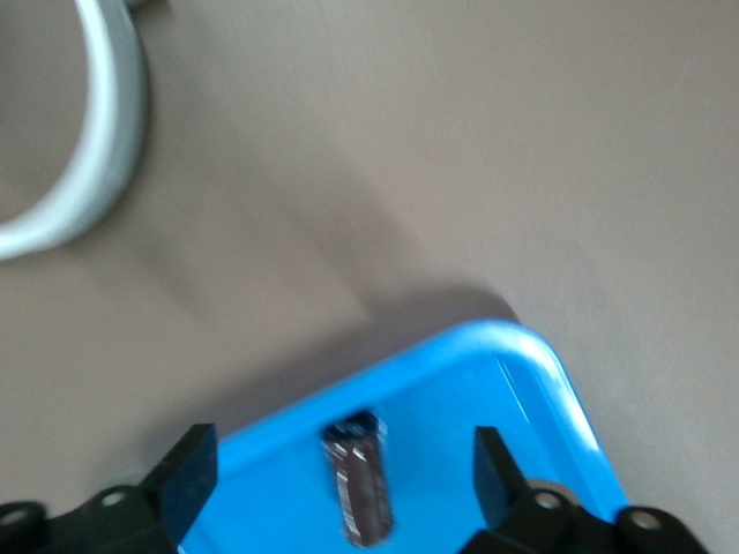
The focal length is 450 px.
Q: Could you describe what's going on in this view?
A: A gripper's two black fingers reach in from the bottom edge, over a bright blue tray holding a small, dark, shiny cylinder. The tray rests on a plain greyish-beige surface. Part of a pale, curved object shows in the upper left corner.
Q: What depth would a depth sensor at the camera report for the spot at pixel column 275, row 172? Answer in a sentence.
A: The spot at pixel column 275, row 172 has a depth from the camera of 21.3 cm.
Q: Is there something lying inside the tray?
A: Yes, a small cylinder.
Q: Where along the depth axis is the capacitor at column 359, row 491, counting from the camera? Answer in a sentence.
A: The capacitor at column 359, row 491 is at a depth of 22.4 cm.
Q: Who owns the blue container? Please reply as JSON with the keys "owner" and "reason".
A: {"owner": null, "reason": "The photo doesn't show who owns the blue container, so I can't tell."}
